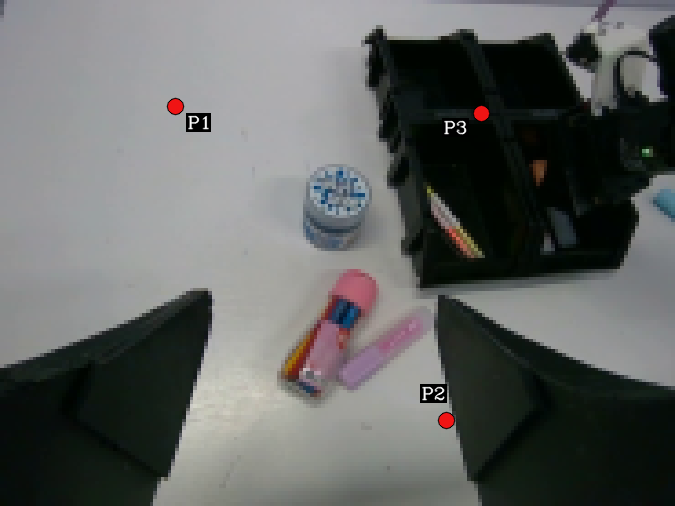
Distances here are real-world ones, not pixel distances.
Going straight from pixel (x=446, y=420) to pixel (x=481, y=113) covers 33.0 cm.
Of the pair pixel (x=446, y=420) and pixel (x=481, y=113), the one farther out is pixel (x=481, y=113).
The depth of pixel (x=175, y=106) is 50.7 cm.
